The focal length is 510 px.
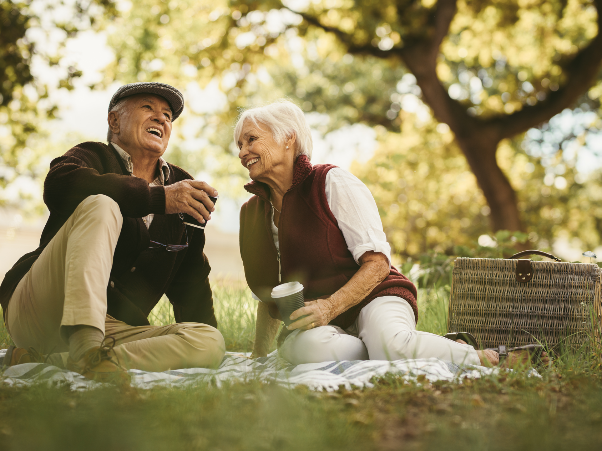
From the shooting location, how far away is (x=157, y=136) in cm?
304

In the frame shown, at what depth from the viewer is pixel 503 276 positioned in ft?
10.0

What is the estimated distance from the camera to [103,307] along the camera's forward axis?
226cm

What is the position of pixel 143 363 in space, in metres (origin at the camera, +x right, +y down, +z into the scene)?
(-0.75, 0.66, 2.42)

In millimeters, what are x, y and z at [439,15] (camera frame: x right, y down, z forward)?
(2543, -3864, 9309)

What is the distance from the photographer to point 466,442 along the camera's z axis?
144 cm

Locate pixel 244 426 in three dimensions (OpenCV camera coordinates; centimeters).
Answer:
(-17, 62, 156)

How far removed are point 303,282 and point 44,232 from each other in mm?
1462

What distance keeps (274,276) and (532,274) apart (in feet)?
5.00

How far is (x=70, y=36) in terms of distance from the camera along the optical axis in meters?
7.59

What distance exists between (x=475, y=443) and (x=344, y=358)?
1168 mm

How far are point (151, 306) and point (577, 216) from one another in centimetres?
1801

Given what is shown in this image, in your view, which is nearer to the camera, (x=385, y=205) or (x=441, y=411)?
(x=441, y=411)

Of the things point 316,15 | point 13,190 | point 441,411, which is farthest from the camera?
point 13,190

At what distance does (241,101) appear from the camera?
1096cm

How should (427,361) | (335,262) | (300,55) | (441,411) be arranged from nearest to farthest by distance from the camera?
(441,411), (427,361), (335,262), (300,55)

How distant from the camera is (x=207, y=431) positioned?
4.94 feet

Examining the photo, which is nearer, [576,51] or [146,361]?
[146,361]

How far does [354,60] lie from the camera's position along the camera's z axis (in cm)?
1830

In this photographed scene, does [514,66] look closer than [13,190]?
Yes

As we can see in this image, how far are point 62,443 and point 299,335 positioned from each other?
4.48ft

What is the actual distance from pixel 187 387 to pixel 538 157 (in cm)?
1804

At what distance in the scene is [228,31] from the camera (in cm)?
960
